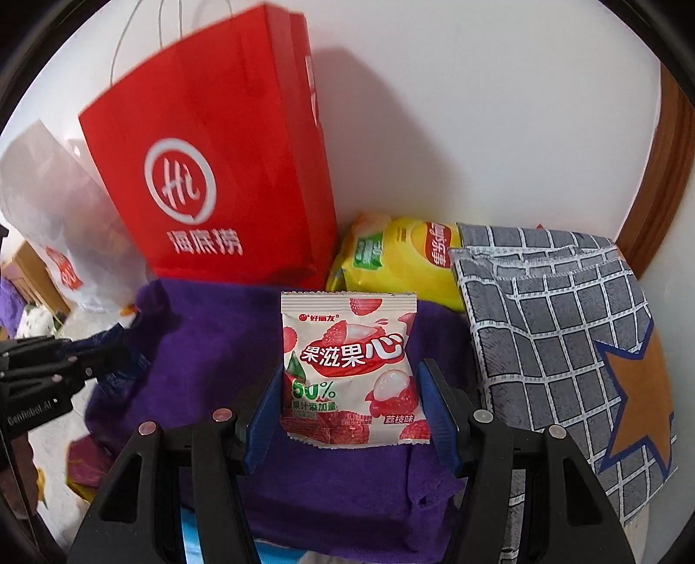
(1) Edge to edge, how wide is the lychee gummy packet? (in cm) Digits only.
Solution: 5.2
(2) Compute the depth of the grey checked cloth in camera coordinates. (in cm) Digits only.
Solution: 21.7
